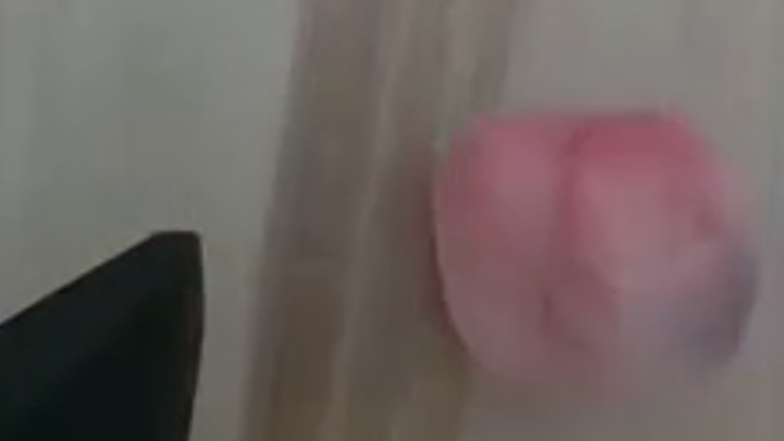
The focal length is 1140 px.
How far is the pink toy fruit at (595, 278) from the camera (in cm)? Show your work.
Physical size ≈ 3.0 cm
Endpoints: (595, 113), (595, 390)
Apparent size = 390 - 113 = 277 px
Distance from the camera = focal length · physical size / apparent size = 1140 · 3.0 / 277 = 12.3 cm
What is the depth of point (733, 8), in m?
0.142
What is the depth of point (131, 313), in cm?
8.6
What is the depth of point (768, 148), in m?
0.140
